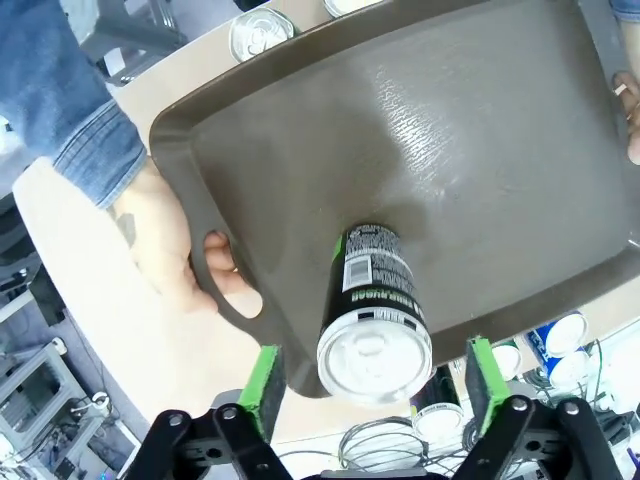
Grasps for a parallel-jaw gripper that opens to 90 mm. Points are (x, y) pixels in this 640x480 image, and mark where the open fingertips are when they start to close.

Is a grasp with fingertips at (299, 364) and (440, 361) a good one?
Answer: Yes

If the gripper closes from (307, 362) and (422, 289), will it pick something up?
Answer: Yes

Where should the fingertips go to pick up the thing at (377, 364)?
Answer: [[301, 348], [442, 329]]

